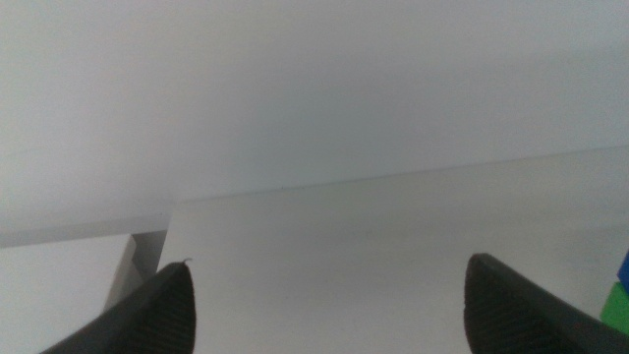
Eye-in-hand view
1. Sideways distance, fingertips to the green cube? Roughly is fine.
From here, 26 centimeters right.
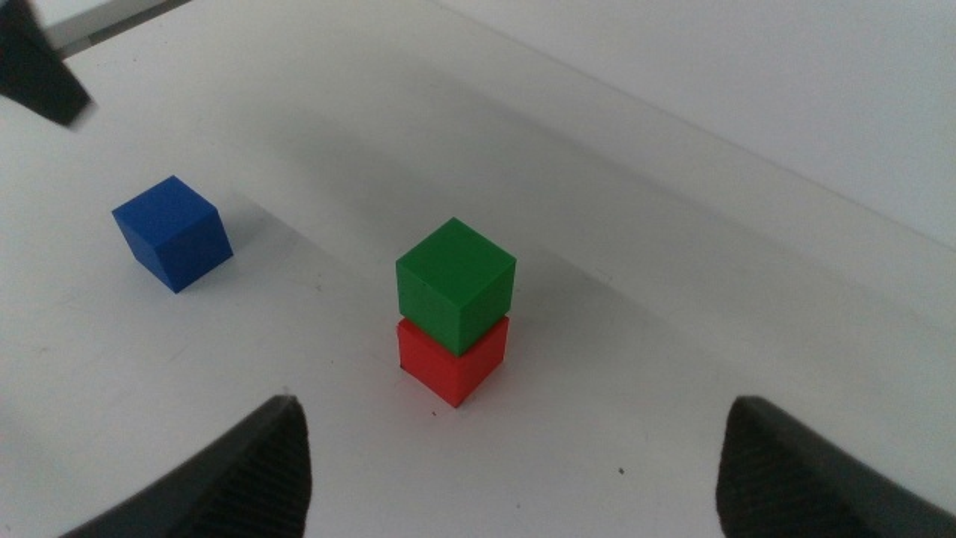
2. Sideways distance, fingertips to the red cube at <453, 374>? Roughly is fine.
From here, 2 centimeters left.
